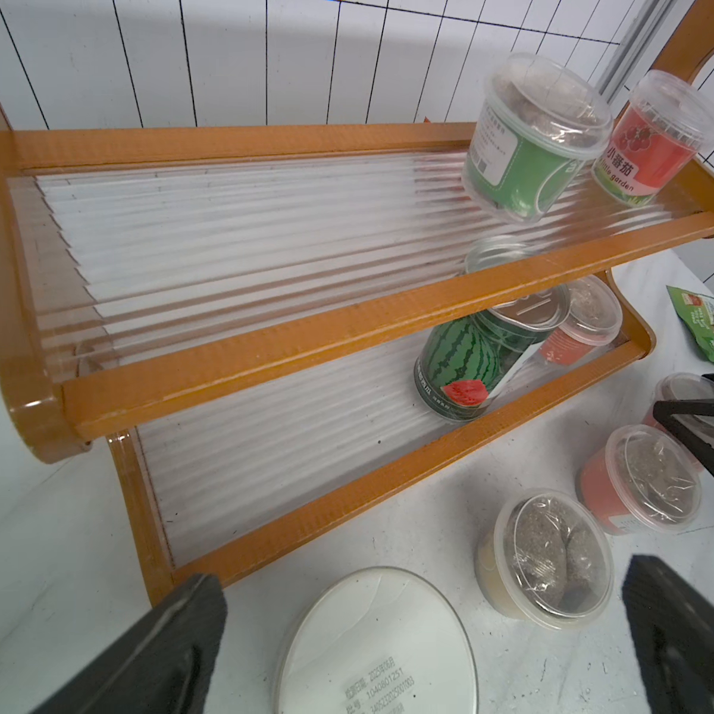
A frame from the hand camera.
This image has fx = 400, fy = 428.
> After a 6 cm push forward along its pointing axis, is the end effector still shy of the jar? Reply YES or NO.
NO.
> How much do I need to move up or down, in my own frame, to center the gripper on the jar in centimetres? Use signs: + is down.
+8.8
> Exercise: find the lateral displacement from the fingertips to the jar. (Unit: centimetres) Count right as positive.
-1.0
